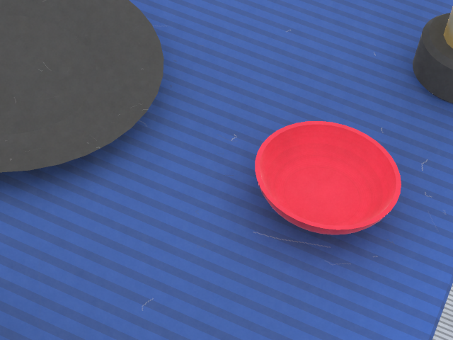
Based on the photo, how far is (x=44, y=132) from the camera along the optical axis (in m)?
0.62

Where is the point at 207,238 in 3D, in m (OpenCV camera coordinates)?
(-0.011, 0.040, 0.585)

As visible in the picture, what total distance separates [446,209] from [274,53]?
173mm

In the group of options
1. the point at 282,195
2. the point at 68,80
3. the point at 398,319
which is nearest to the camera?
the point at 398,319

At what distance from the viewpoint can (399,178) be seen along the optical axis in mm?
600

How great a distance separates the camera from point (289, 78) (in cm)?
69.1

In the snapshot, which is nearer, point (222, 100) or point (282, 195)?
point (282, 195)

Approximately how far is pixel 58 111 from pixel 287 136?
149mm

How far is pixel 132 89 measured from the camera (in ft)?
2.12

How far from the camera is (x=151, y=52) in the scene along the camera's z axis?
0.67m

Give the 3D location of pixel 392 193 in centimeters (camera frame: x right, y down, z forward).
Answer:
(10.0, 1.4, 59.6)

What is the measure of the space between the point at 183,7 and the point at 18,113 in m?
0.17

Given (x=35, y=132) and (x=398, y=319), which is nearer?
(x=398, y=319)

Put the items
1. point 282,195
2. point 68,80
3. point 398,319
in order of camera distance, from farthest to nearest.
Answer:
point 68,80, point 282,195, point 398,319

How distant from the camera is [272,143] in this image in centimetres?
61.4

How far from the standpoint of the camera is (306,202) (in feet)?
1.99

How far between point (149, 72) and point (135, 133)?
46mm

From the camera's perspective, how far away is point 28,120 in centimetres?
63.1

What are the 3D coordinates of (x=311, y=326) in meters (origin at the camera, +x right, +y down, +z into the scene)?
(0.047, 0.087, 0.549)

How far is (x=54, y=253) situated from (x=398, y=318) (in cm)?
20.0

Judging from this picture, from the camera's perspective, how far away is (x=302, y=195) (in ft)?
2.00

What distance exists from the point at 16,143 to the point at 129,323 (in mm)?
144
